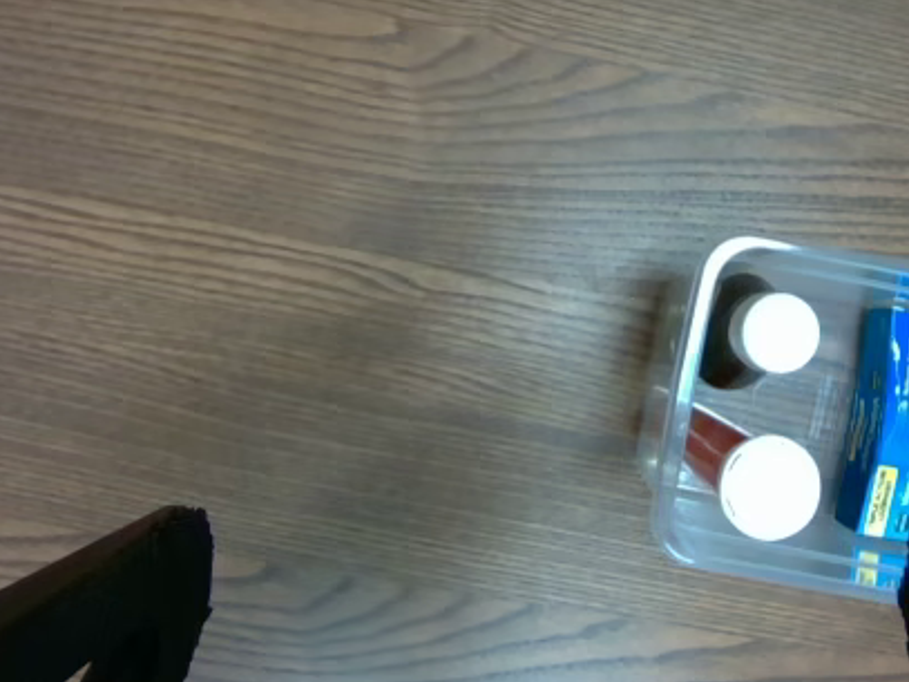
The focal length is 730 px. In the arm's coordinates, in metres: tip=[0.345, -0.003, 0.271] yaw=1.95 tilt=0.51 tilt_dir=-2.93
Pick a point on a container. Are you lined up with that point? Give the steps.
Container: at (831, 560)
Spot straight below the gripper: (501, 385)
Error right in the picture ≈ 0.165 m
Error up in the picture ≈ -0.084 m
Picture right, in the arm's axes = (cos(yaw), sin(yaw)) = (cos(1.95), sin(1.95)) = (-0.370, 0.929)
Picture up, in the arm's axes = (-sin(yaw), cos(yaw)) = (-0.929, -0.370)
Move = error right * picture right + error up * picture up = 0.165 * (-0.370, 0.929) + (-0.084) * (-0.929, -0.370) = (0.017, 0.184) m
Goal = tip + move = (0.345, -0.003) + (0.017, 0.184) = (0.362, 0.181) m
Distance to move = sqrt(0.017^2 + 0.184^2) = 0.185 m
Lined up (within 0.02 m)? 0.185 >= 0.02, so no
